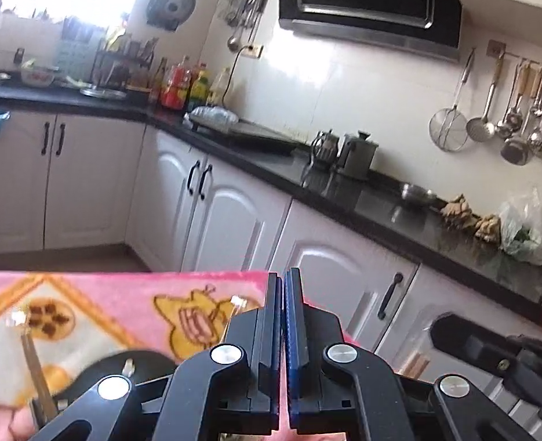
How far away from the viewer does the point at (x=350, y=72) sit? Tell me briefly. From the lens, the point at (x=350, y=72) is about 143.8 cm away.
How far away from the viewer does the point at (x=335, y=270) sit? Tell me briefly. From the lens, the point at (x=335, y=270) is about 90.9 cm away.
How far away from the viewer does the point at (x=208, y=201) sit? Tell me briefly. From the lens, the point at (x=208, y=201) is about 122.2 cm away.
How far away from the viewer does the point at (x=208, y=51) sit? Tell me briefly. From the lens, the point at (x=208, y=51) is about 197.6 cm away.
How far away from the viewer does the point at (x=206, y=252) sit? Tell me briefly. From the lens, the point at (x=206, y=252) is about 124.4 cm away.
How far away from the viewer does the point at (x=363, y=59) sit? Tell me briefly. From the lens, the point at (x=363, y=59) is about 139.2 cm away.
